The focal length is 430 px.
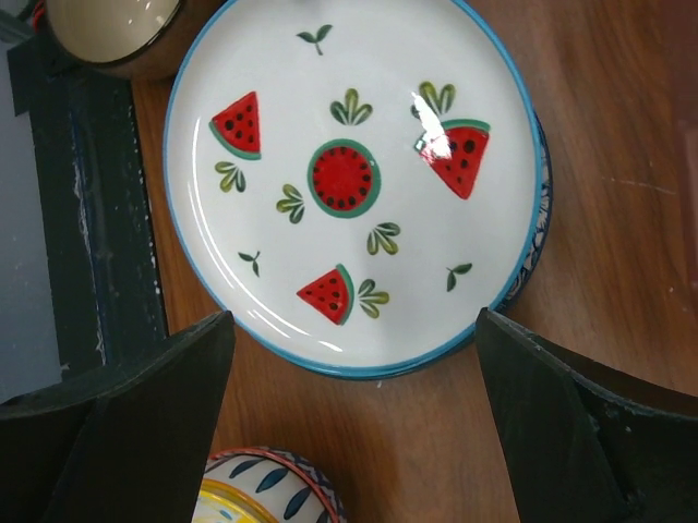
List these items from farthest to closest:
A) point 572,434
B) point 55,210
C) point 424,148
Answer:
point 55,210
point 424,148
point 572,434

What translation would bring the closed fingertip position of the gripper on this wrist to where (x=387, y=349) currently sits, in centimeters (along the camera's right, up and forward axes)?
(1.8, -2.7, 8.9)

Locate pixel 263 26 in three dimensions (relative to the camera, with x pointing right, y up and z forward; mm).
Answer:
(-47, 121, 213)

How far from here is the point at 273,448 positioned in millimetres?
257

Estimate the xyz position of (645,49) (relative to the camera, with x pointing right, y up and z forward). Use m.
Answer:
(0.162, 0.123, 0.238)

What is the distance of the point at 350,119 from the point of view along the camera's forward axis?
21.9 cm

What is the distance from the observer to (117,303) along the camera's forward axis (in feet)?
1.139

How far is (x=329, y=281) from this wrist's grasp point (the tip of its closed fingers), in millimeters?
101

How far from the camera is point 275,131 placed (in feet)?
0.766

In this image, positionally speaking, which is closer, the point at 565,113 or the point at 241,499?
the point at 241,499

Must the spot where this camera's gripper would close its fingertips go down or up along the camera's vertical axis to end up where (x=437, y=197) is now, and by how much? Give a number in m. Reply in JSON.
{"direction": "up", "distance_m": 0.054}

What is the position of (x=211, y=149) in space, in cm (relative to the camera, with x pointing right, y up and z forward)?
(-8.4, 6.8, 24.5)

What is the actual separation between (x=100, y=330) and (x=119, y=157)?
0.473 ft

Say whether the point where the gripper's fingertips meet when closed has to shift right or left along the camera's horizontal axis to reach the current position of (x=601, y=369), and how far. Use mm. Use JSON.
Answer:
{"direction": "right", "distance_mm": 54}

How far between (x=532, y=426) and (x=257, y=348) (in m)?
0.238

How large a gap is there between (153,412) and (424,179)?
0.544 feet

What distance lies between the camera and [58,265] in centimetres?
36.7

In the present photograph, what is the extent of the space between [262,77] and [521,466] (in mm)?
212

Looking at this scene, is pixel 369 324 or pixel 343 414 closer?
pixel 369 324

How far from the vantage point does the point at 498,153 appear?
0.198 m

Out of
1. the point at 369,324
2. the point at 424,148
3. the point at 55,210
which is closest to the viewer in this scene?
the point at 424,148

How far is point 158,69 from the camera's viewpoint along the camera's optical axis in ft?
0.967

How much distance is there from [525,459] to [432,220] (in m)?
0.137

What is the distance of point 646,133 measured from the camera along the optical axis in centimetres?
23.7

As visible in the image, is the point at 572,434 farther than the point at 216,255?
No

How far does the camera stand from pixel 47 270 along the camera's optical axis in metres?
0.371

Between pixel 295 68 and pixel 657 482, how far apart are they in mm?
220
